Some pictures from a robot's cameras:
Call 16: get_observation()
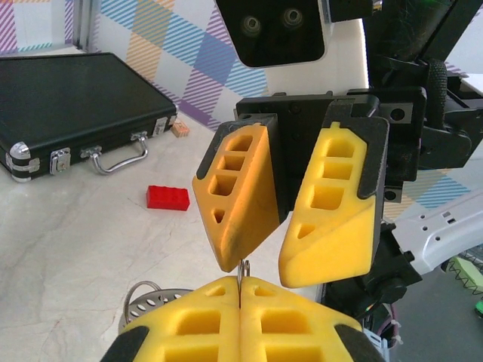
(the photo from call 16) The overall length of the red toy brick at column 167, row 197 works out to 68 millimeters.
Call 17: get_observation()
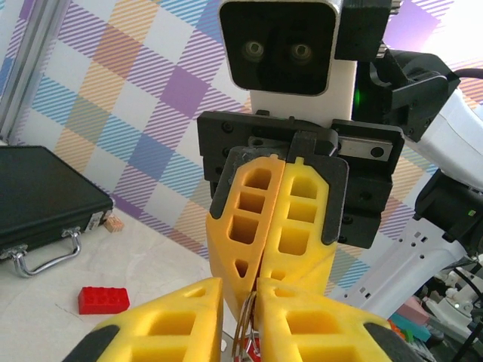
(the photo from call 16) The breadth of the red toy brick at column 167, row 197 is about 34 millimeters.
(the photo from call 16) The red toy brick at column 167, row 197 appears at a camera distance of 460 millimeters.
